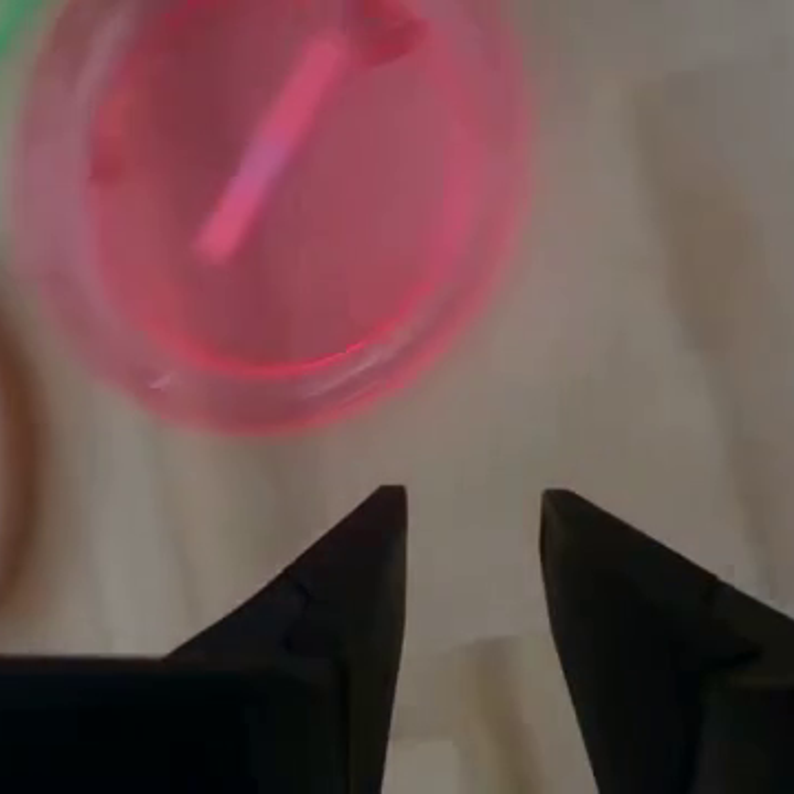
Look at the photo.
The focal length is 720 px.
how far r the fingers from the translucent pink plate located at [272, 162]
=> 5.9 inches.
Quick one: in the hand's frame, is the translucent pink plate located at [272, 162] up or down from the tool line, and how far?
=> Up: 2.0 inches.
